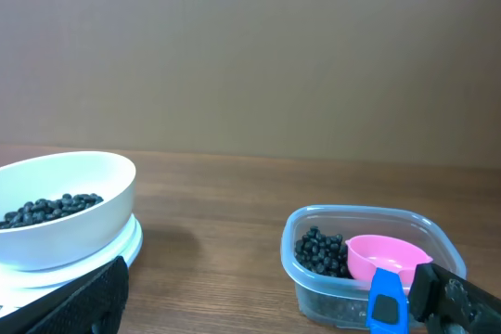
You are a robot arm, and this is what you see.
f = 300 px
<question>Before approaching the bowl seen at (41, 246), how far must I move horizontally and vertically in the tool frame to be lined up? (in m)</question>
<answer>The alignment correction needed for the bowl seen at (41, 246) in the gripper frame is 0.202 m to the left and 0.099 m down.</answer>
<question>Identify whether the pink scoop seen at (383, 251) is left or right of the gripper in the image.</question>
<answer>The pink scoop seen at (383, 251) lies to the gripper's right.</answer>
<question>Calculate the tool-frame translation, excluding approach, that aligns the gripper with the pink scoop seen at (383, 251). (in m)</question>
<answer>Aligning the claw with the pink scoop seen at (383, 251) in the gripper frame takes 0.114 m to the right and 0.142 m down.</answer>
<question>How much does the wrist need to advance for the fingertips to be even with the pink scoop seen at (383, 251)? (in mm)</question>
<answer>The approach depth from the fingertips to the pink scoop seen at (383, 251) is about 179 mm.</answer>
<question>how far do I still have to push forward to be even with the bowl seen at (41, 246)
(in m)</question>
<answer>Counting only the direction the gripper points, the bowl seen at (41, 246) is ahead of the jaw tips by 0.132 m.</answer>
